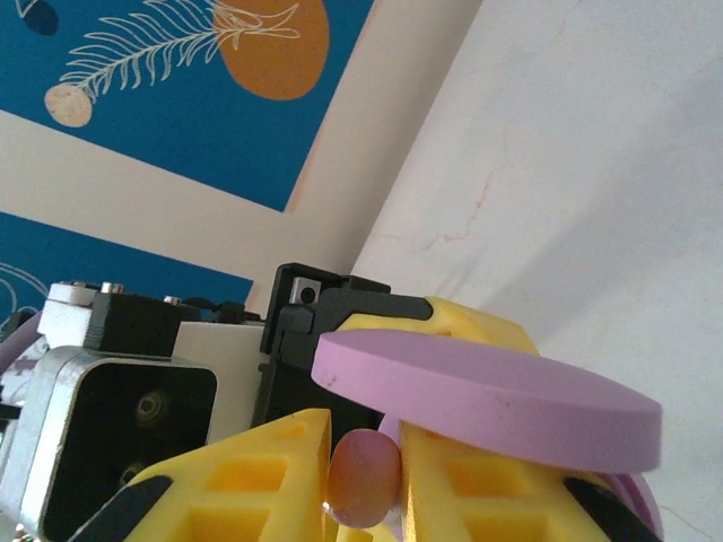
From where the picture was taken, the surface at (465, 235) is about 52.9 centimetres away.
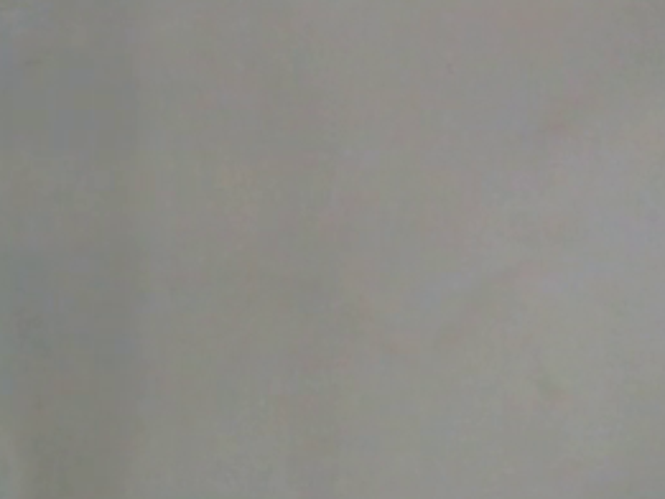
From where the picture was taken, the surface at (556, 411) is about 28.5 centimetres away.
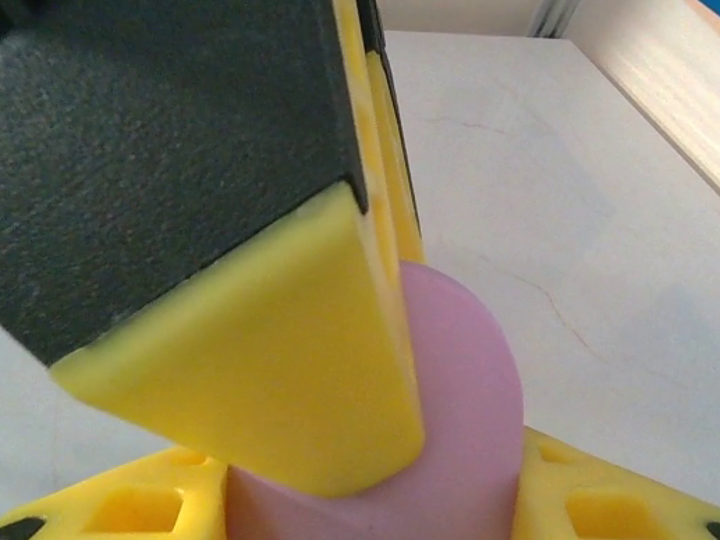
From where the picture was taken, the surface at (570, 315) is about 43.7 centimetres away.
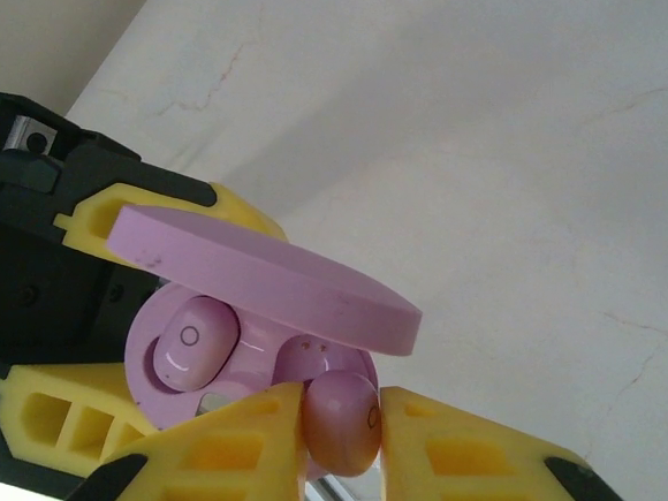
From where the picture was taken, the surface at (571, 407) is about 29.4 centimetres away.
